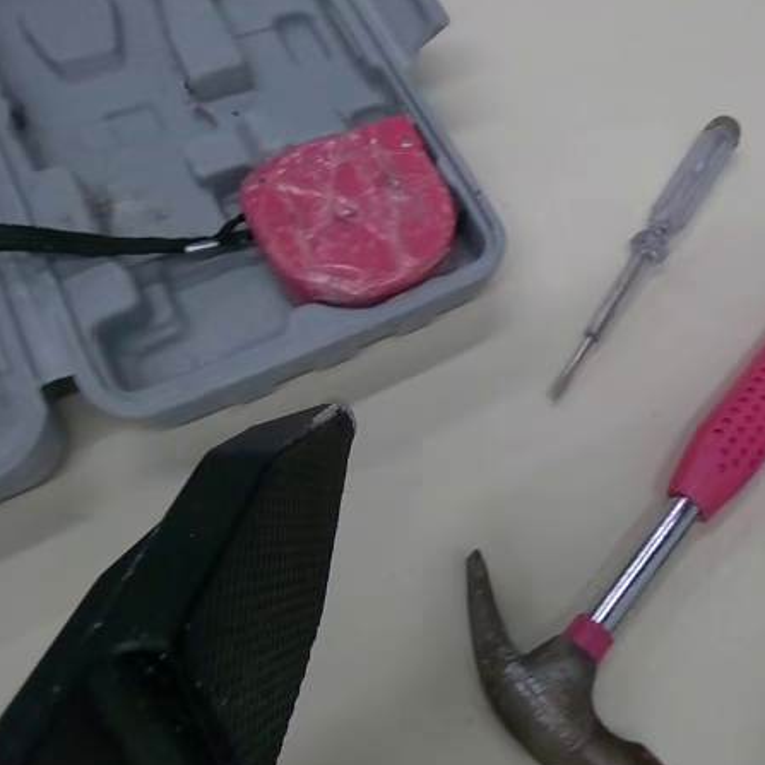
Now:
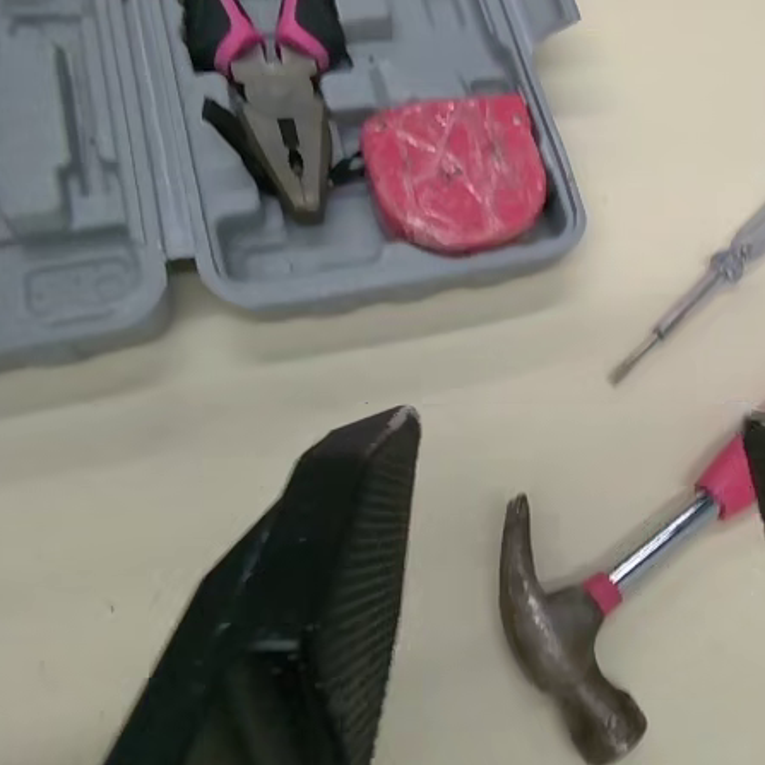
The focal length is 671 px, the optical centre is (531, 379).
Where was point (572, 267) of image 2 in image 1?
[502, 287]
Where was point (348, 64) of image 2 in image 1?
[210, 124]
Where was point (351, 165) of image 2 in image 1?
[235, 231]
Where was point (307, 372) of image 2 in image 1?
hidden
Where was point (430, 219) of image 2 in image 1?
[334, 272]
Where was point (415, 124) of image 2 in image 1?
[295, 172]
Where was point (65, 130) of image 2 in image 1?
out of view
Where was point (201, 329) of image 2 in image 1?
[105, 451]
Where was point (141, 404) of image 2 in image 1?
[52, 553]
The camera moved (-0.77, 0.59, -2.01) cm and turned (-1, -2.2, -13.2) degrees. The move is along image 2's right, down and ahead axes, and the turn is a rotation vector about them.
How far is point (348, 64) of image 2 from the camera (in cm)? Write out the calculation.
In image 1: (210, 124)
Lens distortion: small
With the camera's turn undone = (210, 124) rotated by (1, 2.2, 13.2) degrees = (306, 51)
Disparity in x = 306 - 348 = -42 px
Pixels from centre = 306 - 531 = -225 px
Depth = (focal length * move right - pixels from centre * move ahead) / disparity = (671 * (-0.77) - (-225) * (-2.01)) / (-42) = (-516.67 - 452.25) / (-42) = -968.92 / (-42) = 23.1 cm
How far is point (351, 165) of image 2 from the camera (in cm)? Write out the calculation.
In image 1: (235, 231)
Lens distortion: small
With the camera's turn undone = (235, 231) rotated by (1, 2.2, 13.2) degrees = (306, 161)
Disparity in x = 306 - 351 = -45 px
Pixels from centre = 306 - 531 = -225 px
Depth = (focal length * move right - pixels from centre * move ahead) / disparity = (671 * (-0.77) - (-225) * (-2.01)) / (-45) = (-516.67 - 452.25) / (-45) = -968.92 / (-45) = 21.5 cm
